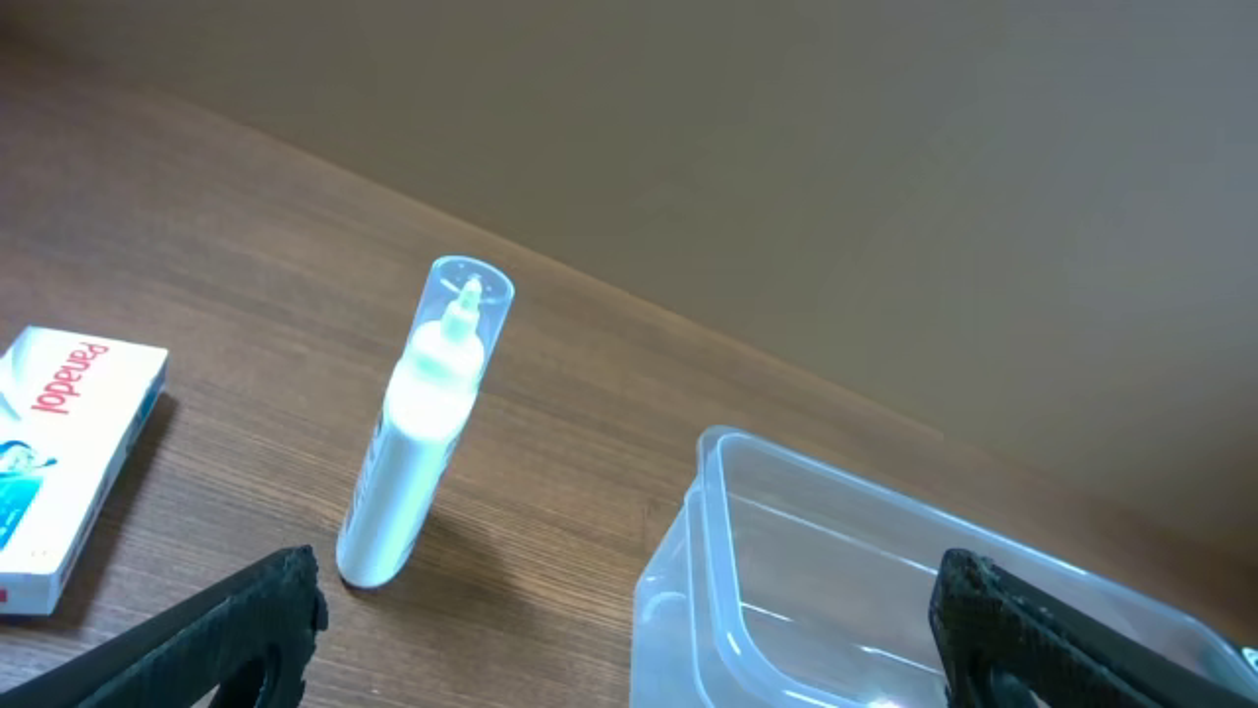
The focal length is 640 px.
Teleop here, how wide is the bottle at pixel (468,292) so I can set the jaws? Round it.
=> Approximately 3cm.
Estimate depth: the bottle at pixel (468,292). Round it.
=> Approximately 22cm.
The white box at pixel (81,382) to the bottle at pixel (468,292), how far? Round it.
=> Approximately 16cm.
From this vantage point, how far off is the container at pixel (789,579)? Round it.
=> Approximately 31cm.
